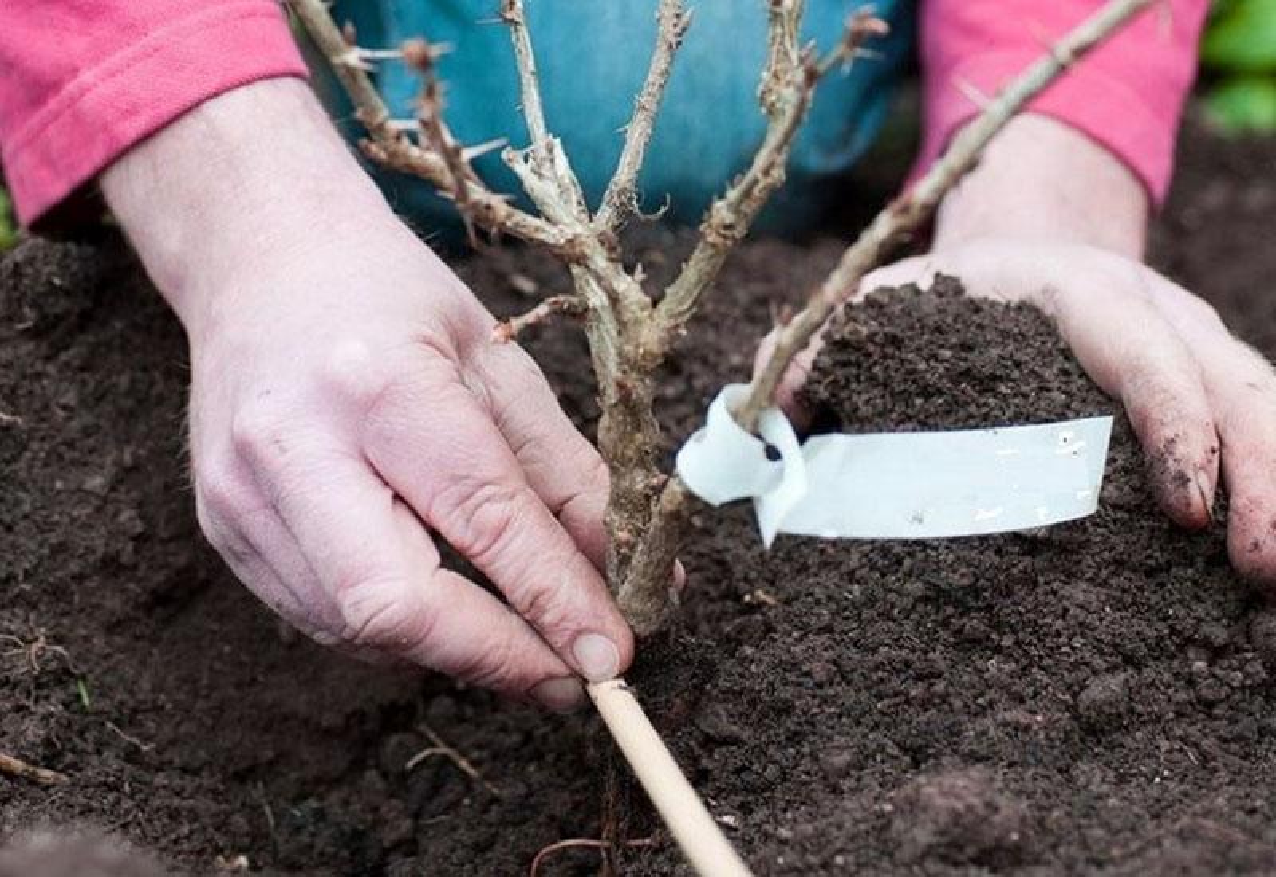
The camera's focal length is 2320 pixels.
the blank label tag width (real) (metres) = 0.027
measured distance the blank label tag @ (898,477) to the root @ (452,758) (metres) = 0.152
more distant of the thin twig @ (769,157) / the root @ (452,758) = root
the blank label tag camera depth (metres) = 0.595
